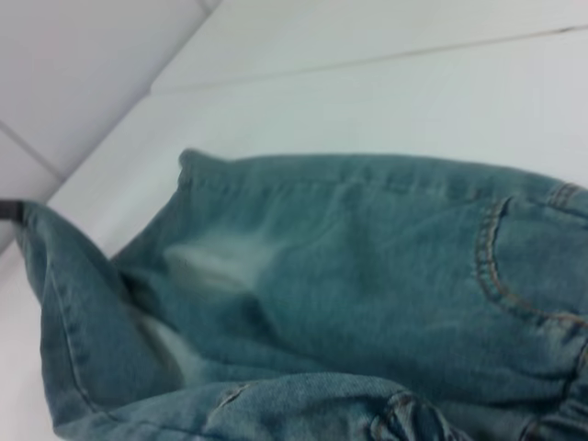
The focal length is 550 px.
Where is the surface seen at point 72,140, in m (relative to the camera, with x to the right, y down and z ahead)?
(-0.364, -0.131, 0.899)

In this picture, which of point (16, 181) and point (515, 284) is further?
point (16, 181)

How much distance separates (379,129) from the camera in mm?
474

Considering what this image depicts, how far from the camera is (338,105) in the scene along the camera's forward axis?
1.780 feet

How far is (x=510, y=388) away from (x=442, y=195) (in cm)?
14.5

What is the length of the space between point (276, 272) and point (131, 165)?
0.425 meters

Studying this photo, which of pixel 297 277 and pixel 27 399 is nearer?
pixel 297 277

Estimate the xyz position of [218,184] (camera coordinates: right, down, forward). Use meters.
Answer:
(-0.083, -0.039, 0.567)

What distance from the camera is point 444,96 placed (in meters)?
0.452

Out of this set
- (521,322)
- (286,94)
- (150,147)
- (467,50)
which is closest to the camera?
(521,322)

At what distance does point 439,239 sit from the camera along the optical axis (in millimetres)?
346

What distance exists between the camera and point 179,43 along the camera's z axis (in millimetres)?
993

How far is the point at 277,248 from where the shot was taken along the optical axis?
43.2cm

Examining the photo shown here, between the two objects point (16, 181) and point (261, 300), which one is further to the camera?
point (16, 181)

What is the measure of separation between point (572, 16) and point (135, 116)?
666 mm

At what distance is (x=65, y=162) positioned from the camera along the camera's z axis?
897 mm

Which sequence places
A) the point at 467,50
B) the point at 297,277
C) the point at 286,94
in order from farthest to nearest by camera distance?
the point at 286,94 → the point at 467,50 → the point at 297,277

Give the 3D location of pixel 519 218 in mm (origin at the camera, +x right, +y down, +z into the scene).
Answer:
(127, -2, 323)

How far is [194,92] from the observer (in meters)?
0.806

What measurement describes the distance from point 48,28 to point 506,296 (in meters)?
0.811

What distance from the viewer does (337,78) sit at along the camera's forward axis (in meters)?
0.580

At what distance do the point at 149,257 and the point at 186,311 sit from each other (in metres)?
0.135

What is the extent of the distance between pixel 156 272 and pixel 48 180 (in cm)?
47.6
